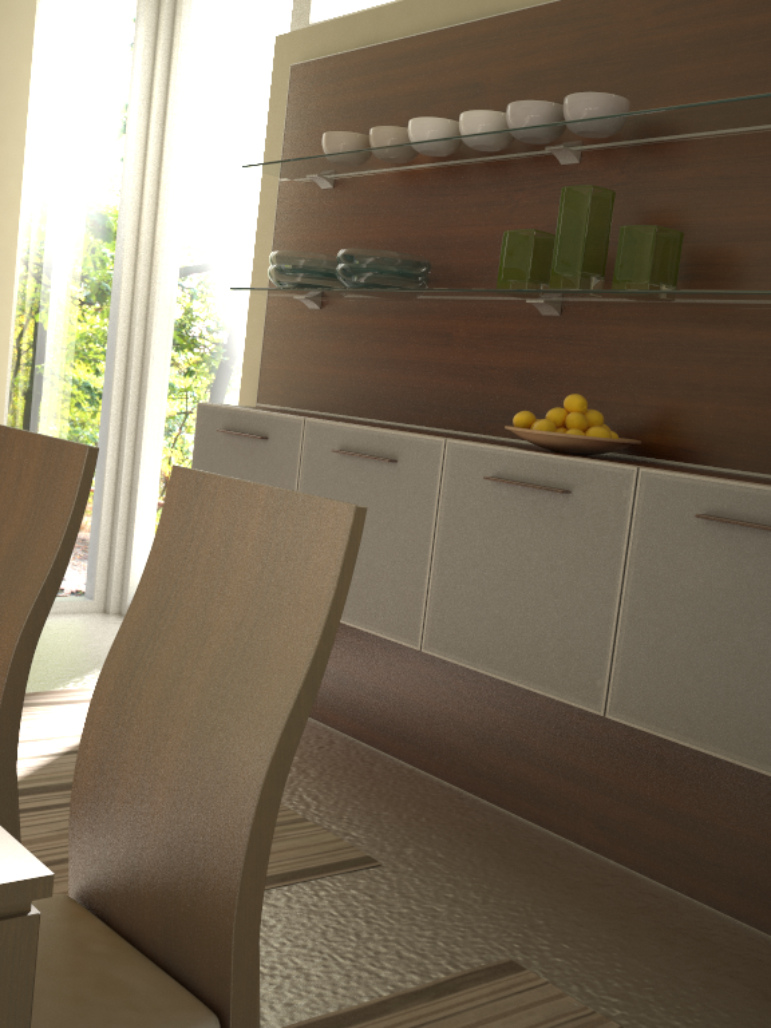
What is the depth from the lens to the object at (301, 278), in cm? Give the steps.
Opposite edges: (269, 276), (337, 278)
True span across the line of sight: about 22.3 cm
Span in the image = sqrt((337 - 269)^2 + (278 - 276)^2) = 68 px
Focal length: about 1190 px
Distance from the camera = focal length * true span / span in the image = 1190 * 22.3 / 68 = 390.2 cm
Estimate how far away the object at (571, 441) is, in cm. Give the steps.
Opposite edges: (506, 430), (641, 443)
True span across the line of sight: about 33.9 cm
Span in the image = sqrt((641 - 506)^2 + (443 - 430)^2) = 136 px
Distance from the camera = focal length * true span / span in the image = 1190 * 33.9 / 136 = 296.6 cm
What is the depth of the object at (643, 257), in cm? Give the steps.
Opposite edges: (615, 258), (679, 258)
True span across the line of sight: about 15.4 cm
Span in the image = 679 - 615 = 64 px
Distance from the camera = focal length * true span / span in the image = 1190 * 15.4 / 64 = 286.3 cm
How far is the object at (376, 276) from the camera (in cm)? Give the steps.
Opposite edges: (336, 274), (427, 284)
True span across the line of sight: about 27.8 cm
Span in the image = sqrt((427 - 336)^2 + (284 - 274)^2) = 92 px
Distance from the camera = focal length * true span / span in the image = 1190 * 27.8 / 92 = 359.6 cm
